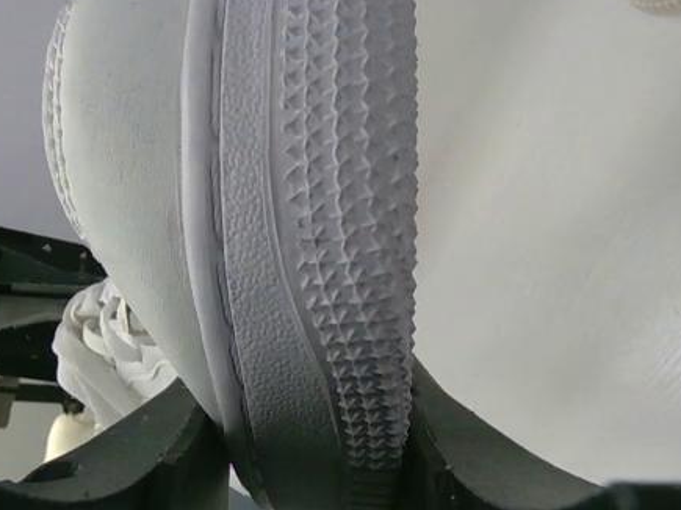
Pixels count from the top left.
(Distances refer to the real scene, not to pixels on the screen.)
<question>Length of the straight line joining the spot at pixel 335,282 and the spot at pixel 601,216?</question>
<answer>37.5 centimeters</answer>
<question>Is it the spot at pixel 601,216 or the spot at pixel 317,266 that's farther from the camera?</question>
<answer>the spot at pixel 601,216</answer>
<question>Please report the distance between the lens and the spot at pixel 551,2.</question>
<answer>49.8 centimeters</answer>
